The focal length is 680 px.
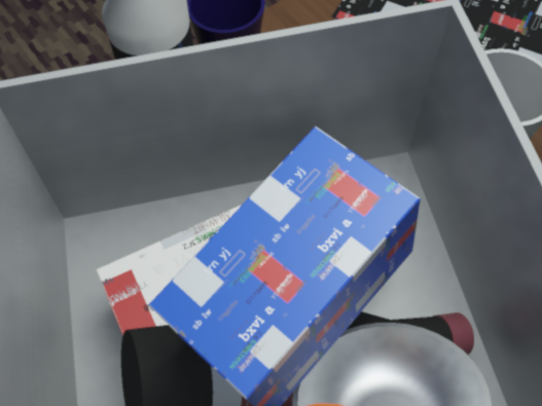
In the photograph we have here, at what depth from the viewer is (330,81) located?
47.0 cm

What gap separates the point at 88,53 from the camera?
1.729m

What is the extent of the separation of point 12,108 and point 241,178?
0.196 metres

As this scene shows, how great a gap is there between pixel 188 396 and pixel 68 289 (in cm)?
18.1

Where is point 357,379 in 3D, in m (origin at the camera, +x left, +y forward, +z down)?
(-0.051, 0.411, 0.105)

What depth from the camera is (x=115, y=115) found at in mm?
449

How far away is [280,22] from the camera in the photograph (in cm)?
65.4

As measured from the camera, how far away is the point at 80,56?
5.664 feet

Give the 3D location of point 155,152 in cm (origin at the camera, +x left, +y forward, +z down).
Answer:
(8.4, 49.6, -3.7)

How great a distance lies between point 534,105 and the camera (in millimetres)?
517

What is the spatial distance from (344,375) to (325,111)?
0.191 m

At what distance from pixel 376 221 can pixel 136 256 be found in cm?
19.8

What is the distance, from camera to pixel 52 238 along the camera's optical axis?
495 millimetres

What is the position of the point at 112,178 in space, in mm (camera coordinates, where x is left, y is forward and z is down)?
(120, 513, -19)

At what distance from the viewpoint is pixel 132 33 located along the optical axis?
0.488 m

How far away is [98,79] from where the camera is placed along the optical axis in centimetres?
41.5
